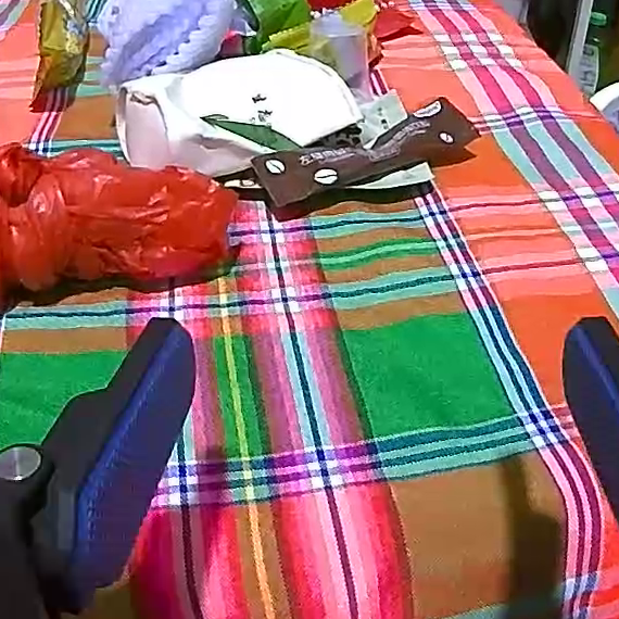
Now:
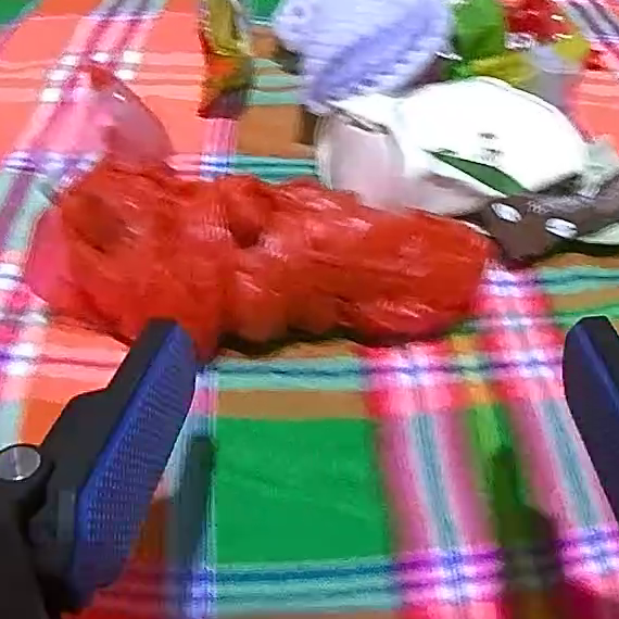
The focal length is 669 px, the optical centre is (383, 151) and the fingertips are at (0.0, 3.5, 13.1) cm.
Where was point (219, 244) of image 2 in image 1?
out of view
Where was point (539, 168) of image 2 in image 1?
[312, 125]
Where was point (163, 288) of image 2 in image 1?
out of view
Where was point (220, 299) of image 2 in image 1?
out of view
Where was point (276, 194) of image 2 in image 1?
[43, 161]
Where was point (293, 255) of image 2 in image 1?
[53, 210]
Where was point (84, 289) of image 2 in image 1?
out of view
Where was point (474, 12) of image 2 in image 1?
out of view
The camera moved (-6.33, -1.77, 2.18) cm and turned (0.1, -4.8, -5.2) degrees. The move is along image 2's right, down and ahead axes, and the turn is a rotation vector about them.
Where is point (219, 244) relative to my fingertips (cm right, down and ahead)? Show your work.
Same point in image 1: out of view, so can't triangulate
Estimated depth ≈ 16.6 cm
Right of the camera ≈ -4.2 cm
Down from the camera ≈ 2.4 cm
Offset = (right, down, depth) − fingertips = (-4.2, 2.4, 16.6) − (0.0, 3.5, 13.1) = (-4.2, -1.1, 3.5) cm
Is that point where the fingertips would close? no
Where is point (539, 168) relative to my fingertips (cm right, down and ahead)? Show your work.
Same point in image 1: (312, 125)
Lens distortion: small
Corrected for the turn = (312, 125) rotated by (-0.1, 4.8, 5.2) degrees = (371, 123)
Shift in x = 371 − 539 = -168 px
Pixels from centre = 371 − 383 = -12 px
Depth = (focal length × move right − pixels from centre × move ahead) ÷ shift = (669 × (-6.33) − (-12) × 2.18) ÷ (-168) = (-4234.77 − (-26.16)) ÷ (-168) = -4208.61 ÷ (-168) = 25.1 cm
Right of the camera = (x − centre x) × depth ÷ focal length = (539 − 383) × 25.1 ÷ 669 = 5.9 cm
Down from the camera = (y − centre y) × depth ÷ focal length = (168 − 151) × 25.1 ÷ 669 = 0.6 cm
Offset = (right, down, depth) − fingertips = (5.9, 0.6, 25.1) − (0.0, 3.5, 13.1) = (5.9, -2.9, 12.0) cm
Is that point where the fingertips would close? no
